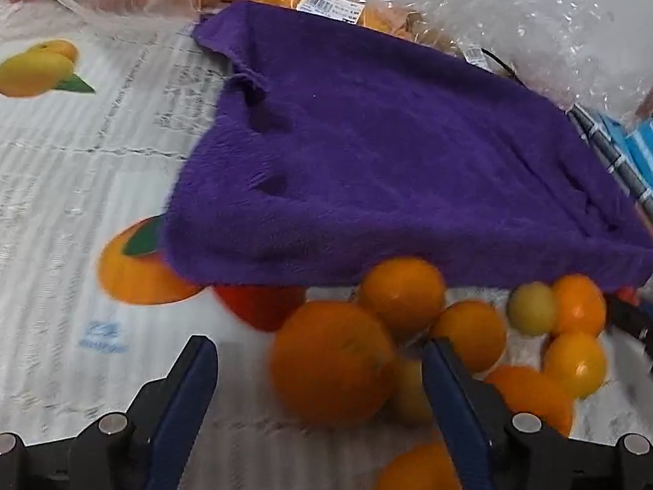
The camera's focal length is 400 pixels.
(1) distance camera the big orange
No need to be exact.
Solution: About 4 inches.
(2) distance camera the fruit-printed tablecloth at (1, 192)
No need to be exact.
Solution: About 5 inches.
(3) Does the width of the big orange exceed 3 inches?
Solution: No.
